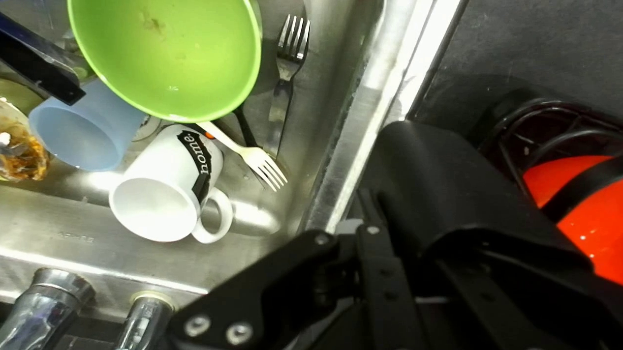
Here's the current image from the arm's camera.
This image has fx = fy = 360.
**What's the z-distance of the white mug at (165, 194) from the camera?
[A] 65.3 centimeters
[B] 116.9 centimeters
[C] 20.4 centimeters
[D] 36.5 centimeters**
D

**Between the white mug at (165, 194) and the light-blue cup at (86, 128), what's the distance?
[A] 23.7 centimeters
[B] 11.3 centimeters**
B

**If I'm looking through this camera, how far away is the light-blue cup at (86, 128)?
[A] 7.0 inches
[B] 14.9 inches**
B

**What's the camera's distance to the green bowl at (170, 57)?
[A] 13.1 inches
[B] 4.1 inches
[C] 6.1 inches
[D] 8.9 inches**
A

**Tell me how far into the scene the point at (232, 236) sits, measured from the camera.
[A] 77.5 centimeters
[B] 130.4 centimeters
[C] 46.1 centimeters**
C

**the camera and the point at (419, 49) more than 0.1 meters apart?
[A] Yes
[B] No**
A

